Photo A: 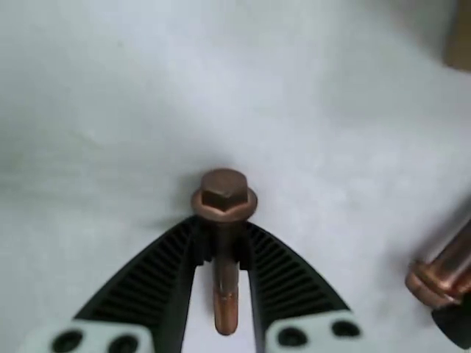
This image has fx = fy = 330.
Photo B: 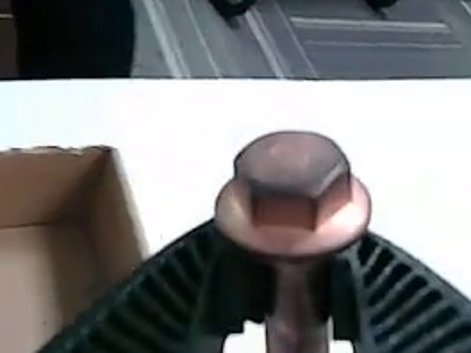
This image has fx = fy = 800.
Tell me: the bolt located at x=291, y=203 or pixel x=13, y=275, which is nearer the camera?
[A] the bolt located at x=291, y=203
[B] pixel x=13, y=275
[A]
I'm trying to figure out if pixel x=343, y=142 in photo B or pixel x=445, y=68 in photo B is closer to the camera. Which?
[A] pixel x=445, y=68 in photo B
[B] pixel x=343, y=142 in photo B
[B]
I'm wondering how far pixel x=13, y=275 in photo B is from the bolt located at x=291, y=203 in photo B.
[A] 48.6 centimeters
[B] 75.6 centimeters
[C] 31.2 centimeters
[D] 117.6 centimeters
[C]
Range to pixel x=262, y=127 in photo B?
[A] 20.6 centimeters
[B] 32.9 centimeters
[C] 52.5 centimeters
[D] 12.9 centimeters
[C]
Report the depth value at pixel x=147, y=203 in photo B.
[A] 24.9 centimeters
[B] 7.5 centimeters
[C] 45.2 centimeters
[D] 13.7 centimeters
[C]
